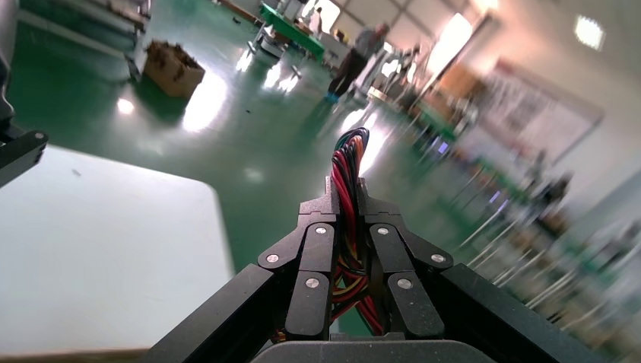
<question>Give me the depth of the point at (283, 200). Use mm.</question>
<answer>2423 millimetres from the camera.</answer>
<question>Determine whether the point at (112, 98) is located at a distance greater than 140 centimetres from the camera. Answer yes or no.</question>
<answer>yes</answer>
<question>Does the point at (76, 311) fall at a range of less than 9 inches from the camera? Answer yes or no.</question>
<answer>no</answer>
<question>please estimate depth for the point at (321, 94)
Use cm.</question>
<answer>Its depth is about 516.6 centimetres.</answer>
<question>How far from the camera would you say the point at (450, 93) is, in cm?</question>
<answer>About 687.7 centimetres.</answer>
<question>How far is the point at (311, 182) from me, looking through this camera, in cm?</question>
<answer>Approximately 288.9 centimetres.</answer>
